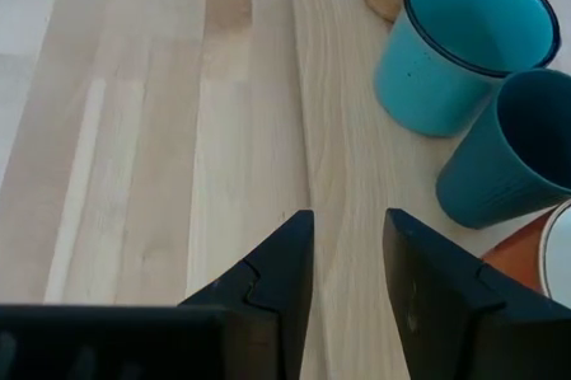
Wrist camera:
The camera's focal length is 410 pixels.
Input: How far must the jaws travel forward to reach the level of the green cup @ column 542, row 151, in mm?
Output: 161 millimeters.
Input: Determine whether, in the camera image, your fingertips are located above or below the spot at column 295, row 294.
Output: Above.
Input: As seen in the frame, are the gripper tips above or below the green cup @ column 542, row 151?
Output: Below.
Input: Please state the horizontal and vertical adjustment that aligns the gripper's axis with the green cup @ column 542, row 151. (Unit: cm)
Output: 14.2 centimeters right, 3.5 centimeters down.
